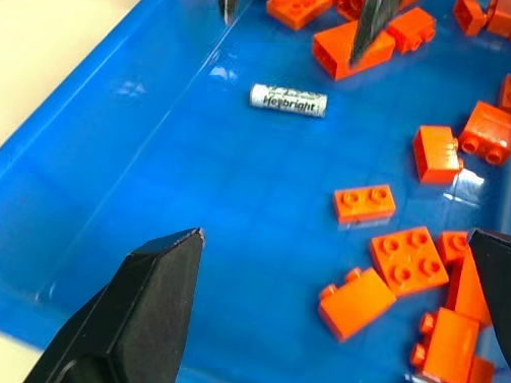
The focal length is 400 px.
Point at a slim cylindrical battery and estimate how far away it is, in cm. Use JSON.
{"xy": [289, 100], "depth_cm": 22.4}
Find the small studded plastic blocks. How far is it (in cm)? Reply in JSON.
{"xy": [407, 261], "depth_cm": 18.0}
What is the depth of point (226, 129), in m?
0.224
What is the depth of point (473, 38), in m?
0.263
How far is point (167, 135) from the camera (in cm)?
21.8
